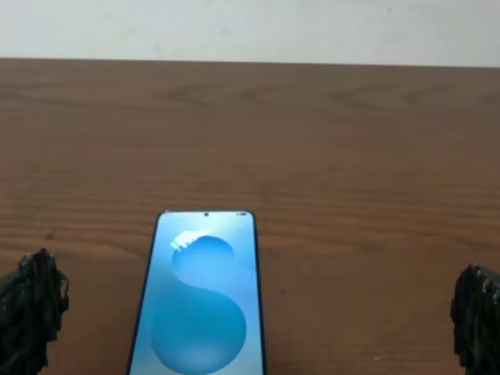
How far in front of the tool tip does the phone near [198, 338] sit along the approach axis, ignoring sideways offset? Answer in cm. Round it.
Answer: The phone near [198, 338]: 11 cm.
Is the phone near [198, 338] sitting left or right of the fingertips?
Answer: Looks like left.
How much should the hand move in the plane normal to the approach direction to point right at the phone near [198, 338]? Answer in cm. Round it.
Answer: It's 3 cm to the left and 15 cm down.
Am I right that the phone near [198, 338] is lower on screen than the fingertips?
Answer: Yes.
